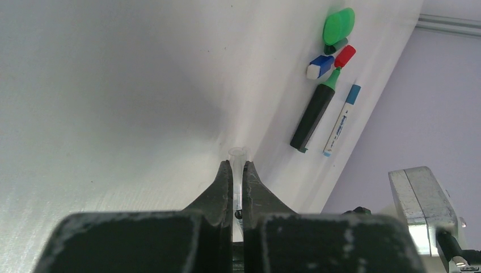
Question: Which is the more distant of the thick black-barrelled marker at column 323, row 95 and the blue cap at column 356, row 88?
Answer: the blue cap

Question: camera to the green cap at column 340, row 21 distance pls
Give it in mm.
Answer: 208 millimeters

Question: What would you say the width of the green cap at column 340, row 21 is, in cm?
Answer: 3.2 centimeters

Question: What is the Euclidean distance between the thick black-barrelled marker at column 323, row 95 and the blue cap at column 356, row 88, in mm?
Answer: 158 millimeters

